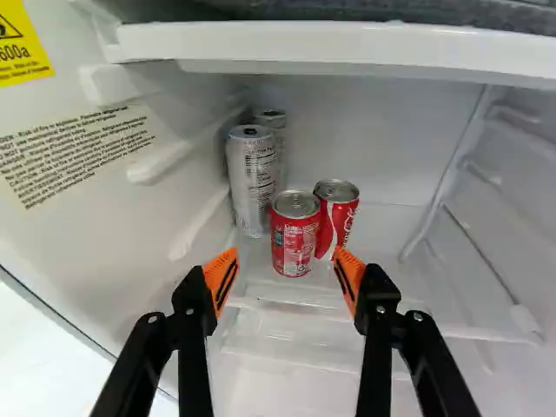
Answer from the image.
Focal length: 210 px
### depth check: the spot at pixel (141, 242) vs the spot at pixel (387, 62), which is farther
I think the spot at pixel (141, 242).

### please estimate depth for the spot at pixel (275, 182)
Maybe 11.4 inches.

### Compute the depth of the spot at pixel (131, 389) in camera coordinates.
3.3 inches from the camera.

